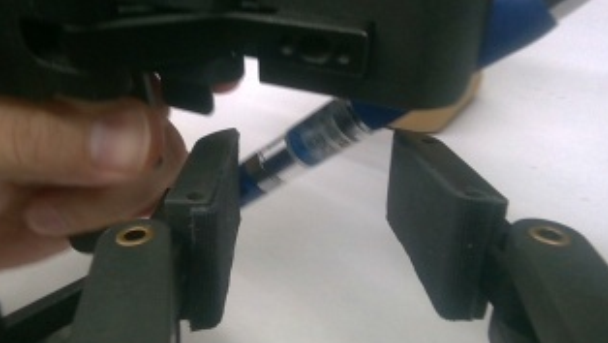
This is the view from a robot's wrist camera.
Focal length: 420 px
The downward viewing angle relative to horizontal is 40°.
